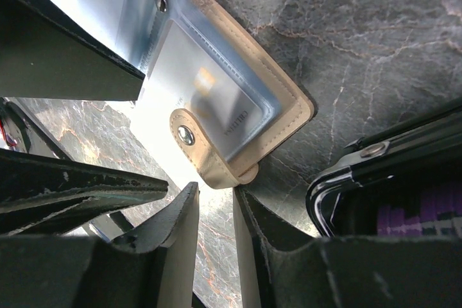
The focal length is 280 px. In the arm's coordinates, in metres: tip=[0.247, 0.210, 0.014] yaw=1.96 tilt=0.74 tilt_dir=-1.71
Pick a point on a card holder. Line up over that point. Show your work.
Card holder: pixel (222, 174)
Spot straight below the gripper: (227, 178)
Error right in the picture ~ 0.015 m
Error up in the picture ~ 0.023 m
Picture right, in the arm's axes = (cos(yaw), sin(yaw)) = (cos(1.96), sin(1.96)) = (-0.379, 0.925)
Picture up, in the arm's axes = (-sin(yaw), cos(yaw)) = (-0.925, -0.379)
Move = error right * picture right + error up * picture up = 0.015 * (-0.379, 0.925) + 0.023 * (-0.925, -0.379) = (-0.027, 0.005) m
New position = tip + move = (0.247, 0.210) + (-0.027, 0.005) = (0.220, 0.215) m
Distance to move = sqrt((-0.027)**2 + 0.005**2) = 0.027 m
Already lined up (within 0.02 m)? 0.027 >= 0.02, so no
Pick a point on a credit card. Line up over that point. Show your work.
Credit card: pixel (188, 83)
Spot straight below the gripper: (227, 178)
Error right in the picture ~ -0.011 m
Error up in the picture ~ 0.055 m
Picture right, in the arm's axes = (cos(yaw), sin(yaw)) = (cos(1.96), sin(1.96)) = (-0.379, 0.925)
Picture up, in the arm's axes = (-sin(yaw), cos(yaw)) = (-0.925, -0.379)
Move = error right * picture right + error up * picture up = -0.011 * (-0.379, 0.925) + 0.055 * (-0.925, -0.379) = (-0.047, -0.031) m
New position = tip + move = (0.247, 0.210) + (-0.047, -0.031) = (0.200, 0.179) m
Distance to move = sqrt((-0.047)**2 + (-0.031)**2) = 0.056 m
Already lined up (within 0.02 m)? 0.056 >= 0.02, so no
